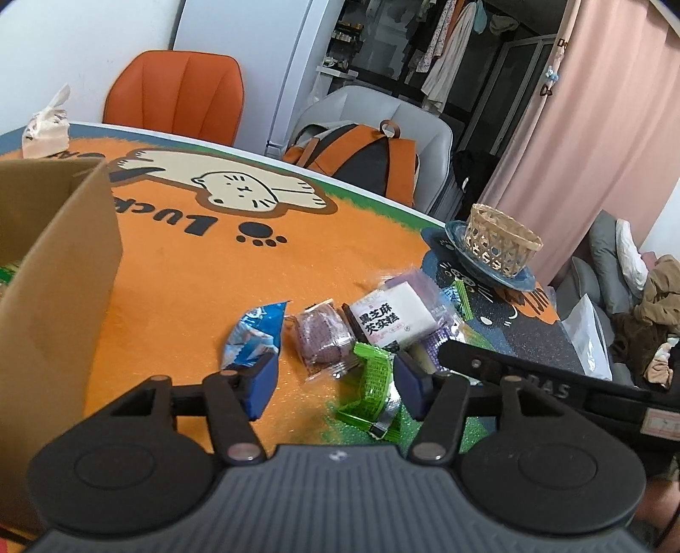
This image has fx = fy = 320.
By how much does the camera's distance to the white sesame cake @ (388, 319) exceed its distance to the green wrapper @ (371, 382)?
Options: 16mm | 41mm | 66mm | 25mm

41mm

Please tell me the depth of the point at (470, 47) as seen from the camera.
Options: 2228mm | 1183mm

2228mm

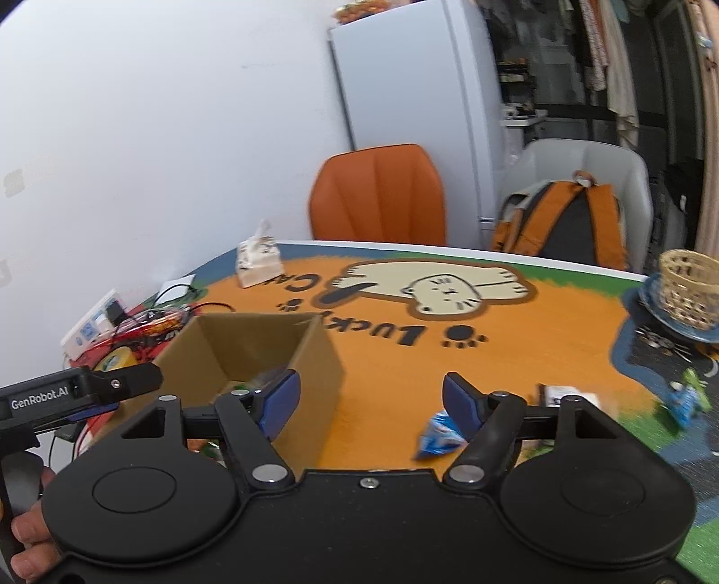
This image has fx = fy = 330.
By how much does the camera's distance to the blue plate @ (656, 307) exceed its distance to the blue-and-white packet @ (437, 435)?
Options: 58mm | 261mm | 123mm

58mm

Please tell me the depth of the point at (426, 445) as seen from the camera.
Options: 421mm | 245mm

245mm

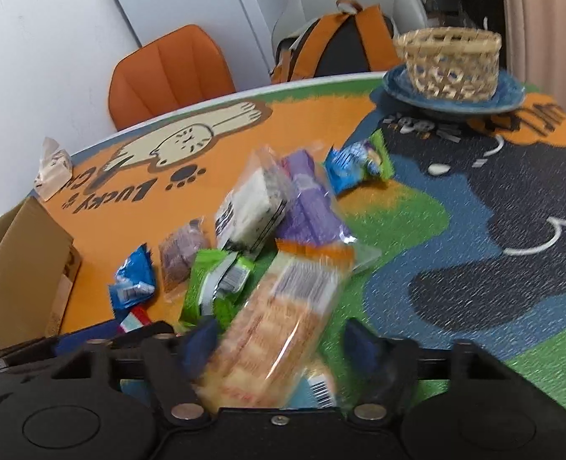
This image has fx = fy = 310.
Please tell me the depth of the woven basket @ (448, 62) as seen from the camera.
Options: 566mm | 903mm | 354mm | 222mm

222mm

